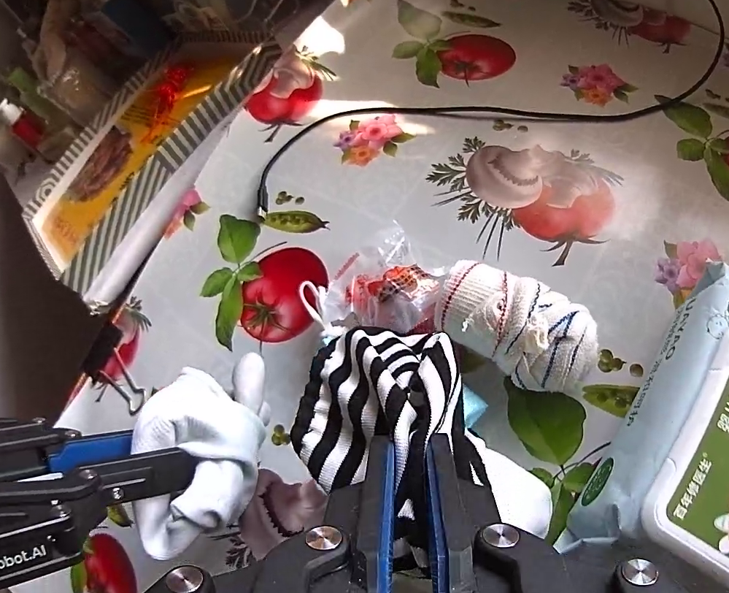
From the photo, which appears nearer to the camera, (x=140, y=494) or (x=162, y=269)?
(x=140, y=494)

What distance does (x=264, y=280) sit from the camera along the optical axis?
30.4 cm

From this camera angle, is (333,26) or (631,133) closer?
(631,133)

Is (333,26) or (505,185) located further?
(333,26)

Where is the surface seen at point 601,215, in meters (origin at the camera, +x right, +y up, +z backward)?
(0.143, 0.052, -0.243)

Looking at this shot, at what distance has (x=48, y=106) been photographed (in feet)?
1.62

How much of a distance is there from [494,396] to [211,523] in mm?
151

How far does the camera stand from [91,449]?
0.16 metres

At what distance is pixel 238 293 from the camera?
0.31 m

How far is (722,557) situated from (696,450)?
0.04 meters

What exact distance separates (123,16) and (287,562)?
0.65 m

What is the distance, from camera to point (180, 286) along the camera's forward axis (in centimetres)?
33.0

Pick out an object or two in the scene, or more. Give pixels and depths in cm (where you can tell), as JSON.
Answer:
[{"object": "wipes pack", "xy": [726, 442], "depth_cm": 11.8}, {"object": "cable", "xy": [478, 114]}]

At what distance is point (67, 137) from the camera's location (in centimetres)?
53.4

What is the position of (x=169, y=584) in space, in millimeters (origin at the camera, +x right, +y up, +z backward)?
(-34, -47, -59)

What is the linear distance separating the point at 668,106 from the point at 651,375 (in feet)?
0.74

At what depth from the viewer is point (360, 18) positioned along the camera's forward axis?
1.149 ft

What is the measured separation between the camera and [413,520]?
0.343 feet
